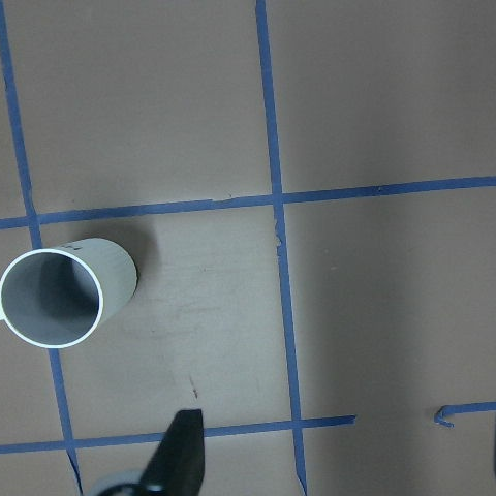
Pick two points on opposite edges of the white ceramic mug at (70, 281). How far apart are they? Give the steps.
Actual size ≈ 11.3 cm
Edges: (13, 330), (116, 243)
Size in pixels = √((116 − 13)² + (330 − 243)²) = 135 px
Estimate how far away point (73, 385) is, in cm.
49.1
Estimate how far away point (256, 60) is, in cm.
44.7
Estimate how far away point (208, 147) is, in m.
0.458
